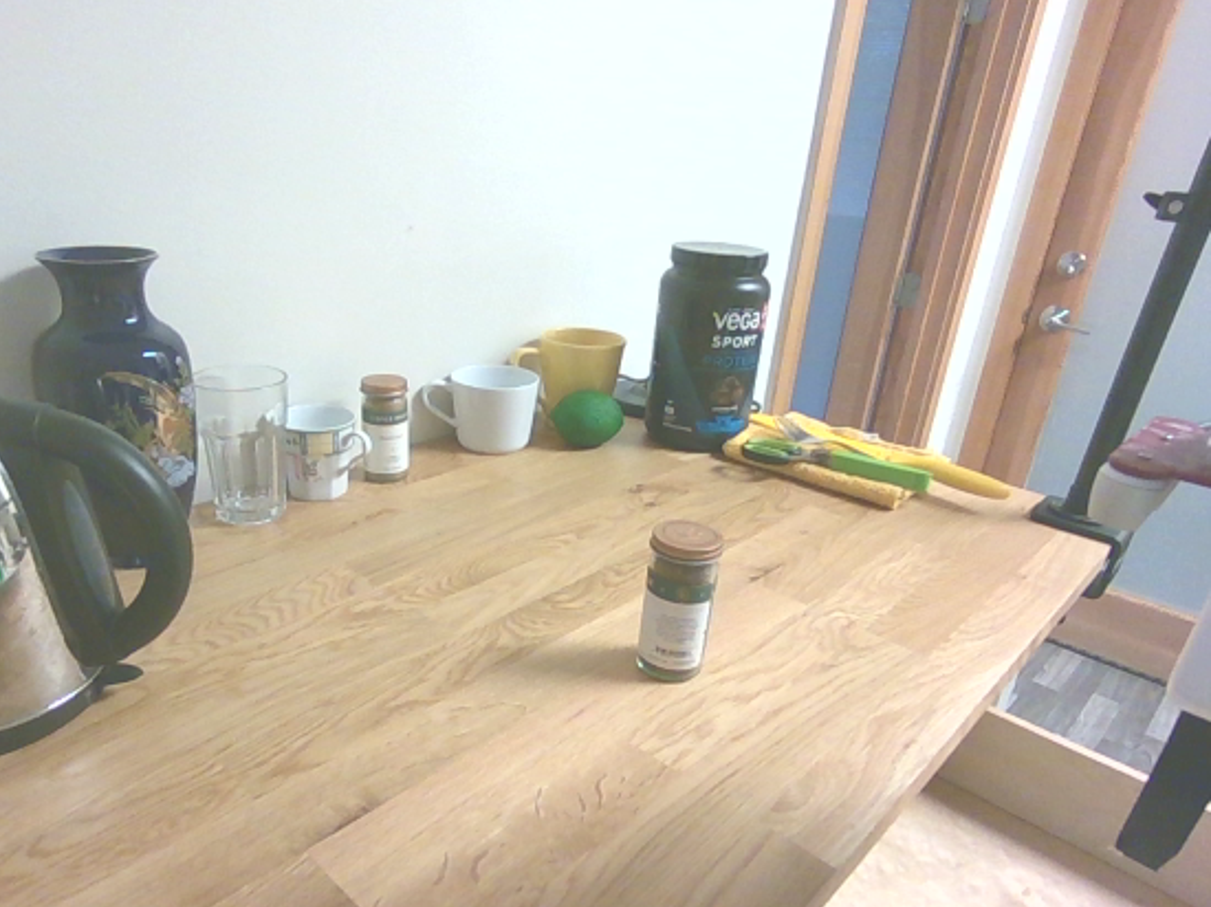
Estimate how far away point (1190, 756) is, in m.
0.350
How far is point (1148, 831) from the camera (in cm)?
37.5
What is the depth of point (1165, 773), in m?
0.360
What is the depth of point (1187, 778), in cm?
35.4
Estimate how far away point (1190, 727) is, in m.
0.346
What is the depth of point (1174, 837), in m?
0.368
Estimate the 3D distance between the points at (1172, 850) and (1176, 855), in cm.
0.2
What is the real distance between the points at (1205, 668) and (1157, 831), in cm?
11.2
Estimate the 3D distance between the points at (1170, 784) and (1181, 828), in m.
0.022
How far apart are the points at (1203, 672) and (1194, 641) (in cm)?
1.1
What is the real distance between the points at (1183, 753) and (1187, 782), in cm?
1.4
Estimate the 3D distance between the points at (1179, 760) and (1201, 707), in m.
0.061
